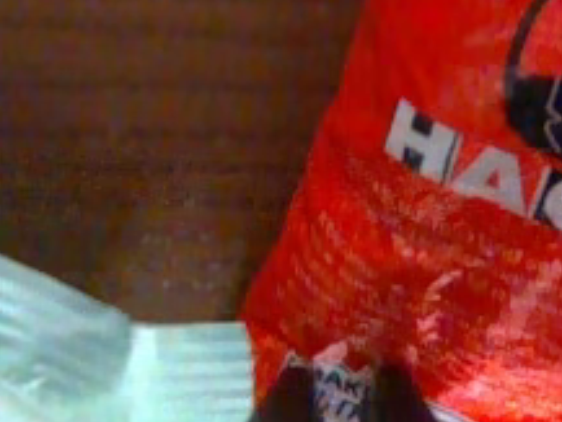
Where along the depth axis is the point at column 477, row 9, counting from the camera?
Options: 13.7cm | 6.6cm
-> 6.6cm
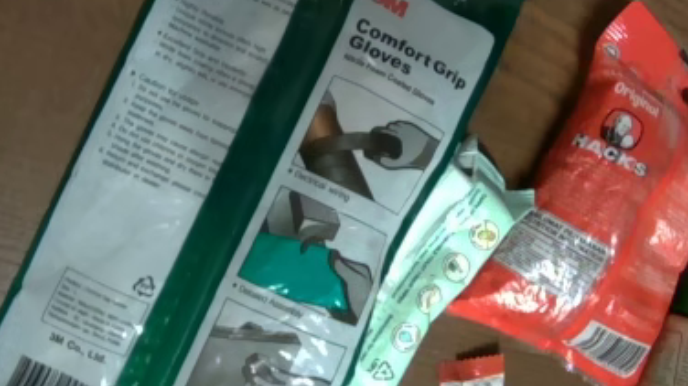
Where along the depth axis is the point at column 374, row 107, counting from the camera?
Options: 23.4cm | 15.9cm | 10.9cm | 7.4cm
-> 23.4cm
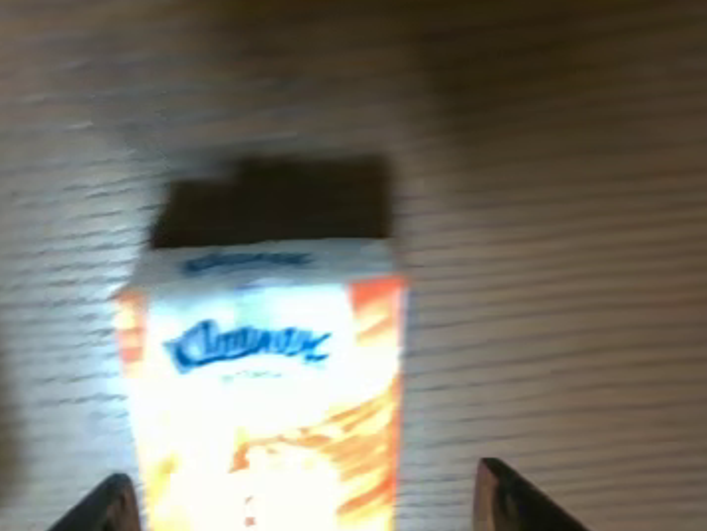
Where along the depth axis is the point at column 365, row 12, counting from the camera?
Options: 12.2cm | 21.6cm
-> 12.2cm
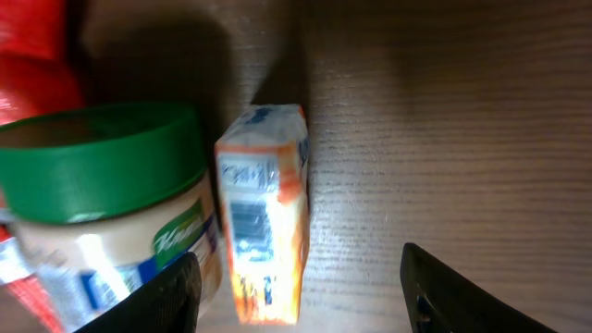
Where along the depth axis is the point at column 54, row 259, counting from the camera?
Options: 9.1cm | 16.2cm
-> 9.1cm
